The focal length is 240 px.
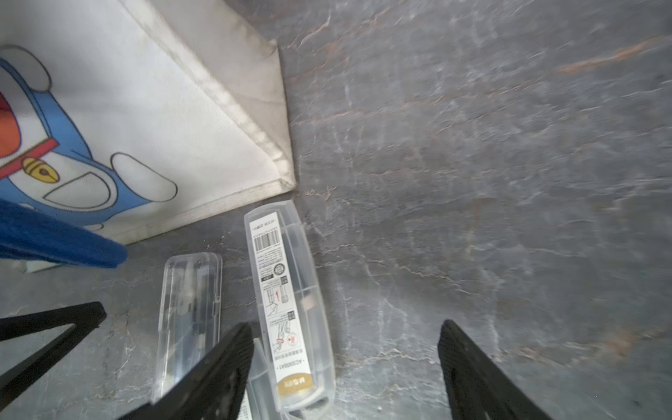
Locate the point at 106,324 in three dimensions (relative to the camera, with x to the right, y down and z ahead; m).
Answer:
(-0.218, 0.105, 0.220)

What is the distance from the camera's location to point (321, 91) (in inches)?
8.48

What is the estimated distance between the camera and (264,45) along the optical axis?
0.22 metres

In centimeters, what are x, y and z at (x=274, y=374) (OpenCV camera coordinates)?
(-4.4, 10.5, 15.7)

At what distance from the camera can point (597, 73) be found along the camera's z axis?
161mm

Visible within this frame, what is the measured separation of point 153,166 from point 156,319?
129 millimetres

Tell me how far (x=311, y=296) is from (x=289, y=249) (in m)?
0.03

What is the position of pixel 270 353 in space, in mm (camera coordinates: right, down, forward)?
(-48, 94, 160)

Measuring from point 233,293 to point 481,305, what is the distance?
18.2 centimetres

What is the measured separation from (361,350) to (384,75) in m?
0.20

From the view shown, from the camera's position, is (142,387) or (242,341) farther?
(142,387)

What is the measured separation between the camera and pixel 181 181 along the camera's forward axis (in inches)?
7.21

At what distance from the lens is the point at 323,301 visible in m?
0.17

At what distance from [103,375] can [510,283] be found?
336 mm

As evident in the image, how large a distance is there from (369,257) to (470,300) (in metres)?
0.07

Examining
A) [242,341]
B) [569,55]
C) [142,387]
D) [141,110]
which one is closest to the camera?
[242,341]

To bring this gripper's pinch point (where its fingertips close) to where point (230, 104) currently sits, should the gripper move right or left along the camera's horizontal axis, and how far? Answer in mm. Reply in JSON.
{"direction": "left", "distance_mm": 66}

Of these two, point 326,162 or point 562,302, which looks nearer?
point 562,302

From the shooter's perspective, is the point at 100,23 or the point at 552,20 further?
the point at 552,20

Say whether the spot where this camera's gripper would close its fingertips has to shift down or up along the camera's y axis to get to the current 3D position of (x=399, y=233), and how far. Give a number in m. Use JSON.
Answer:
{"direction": "up", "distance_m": 0.031}

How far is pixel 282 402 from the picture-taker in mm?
152

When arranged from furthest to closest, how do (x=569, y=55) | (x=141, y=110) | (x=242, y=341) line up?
(x=569, y=55) → (x=141, y=110) → (x=242, y=341)

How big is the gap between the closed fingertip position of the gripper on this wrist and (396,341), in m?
0.08

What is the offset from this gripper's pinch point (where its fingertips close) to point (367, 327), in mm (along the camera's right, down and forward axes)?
(18, 29, 68)

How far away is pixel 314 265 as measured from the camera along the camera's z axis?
16.9 centimetres

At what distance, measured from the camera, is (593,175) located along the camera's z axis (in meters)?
0.15

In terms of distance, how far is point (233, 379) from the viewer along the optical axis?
8.5cm
